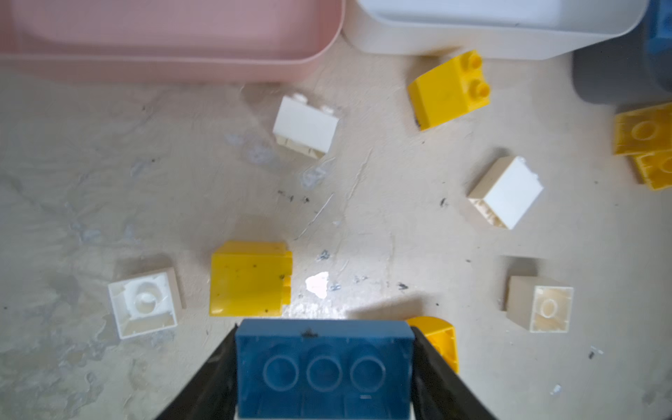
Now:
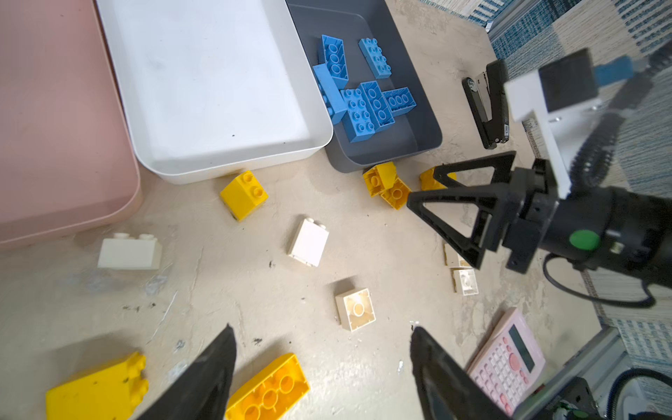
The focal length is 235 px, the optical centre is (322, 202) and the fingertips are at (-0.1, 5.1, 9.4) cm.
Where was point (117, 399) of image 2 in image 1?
[271, 292]
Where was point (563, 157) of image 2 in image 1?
out of view
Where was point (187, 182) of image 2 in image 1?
[376, 50]
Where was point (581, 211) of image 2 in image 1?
out of view
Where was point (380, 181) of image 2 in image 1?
[660, 133]
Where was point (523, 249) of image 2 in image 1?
out of view
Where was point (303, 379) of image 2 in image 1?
[453, 358]
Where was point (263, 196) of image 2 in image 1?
[487, 100]
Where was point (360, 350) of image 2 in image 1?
[513, 350]
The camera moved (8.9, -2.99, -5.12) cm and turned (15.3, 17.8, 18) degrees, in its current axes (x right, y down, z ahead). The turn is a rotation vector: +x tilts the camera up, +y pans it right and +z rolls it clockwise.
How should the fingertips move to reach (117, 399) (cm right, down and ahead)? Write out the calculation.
Match in image 1: (271, 292)
Lens distortion: small
Corrected for the turn = (271, 292) rotated by (-15.3, -17.8, -18) degrees = (223, 420)
Parallax in x = 223 - 117 = 106 px
Pixels from centre = 223 - 322 = -99 px
Depth = (focal length × move right - pixels from centre × move ahead) / parallax = (235 × 8.9 - (-99) × (-5.12)) / 106 = (2091.5 - 506.88) / 106 = 1584.62 / 106 = 14.9 cm
Right of the camera ≈ -13.0 cm
Down from the camera ≈ 11.7 cm
From the fingertips = (right, down, depth) - fingertips = (-13.0, 11.7, 14.9) - (-0.1, 5.1, 9.4) = (-12.9, 6.6, 5.5) cm
Between the fingers? no
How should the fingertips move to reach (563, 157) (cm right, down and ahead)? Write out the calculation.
Match in image 1: out of view, so can't triangulate
Depth by eye ≈ 17.2 cm
Right of the camera ≈ 17.7 cm
Down from the camera ≈ -3.1 cm
From the fingertips = (right, down, depth) - fingertips = (17.7, -3.1, 17.2) - (-0.1, 5.1, 9.4) = (17.8, -8.2, 7.8) cm
Between the fingers? no
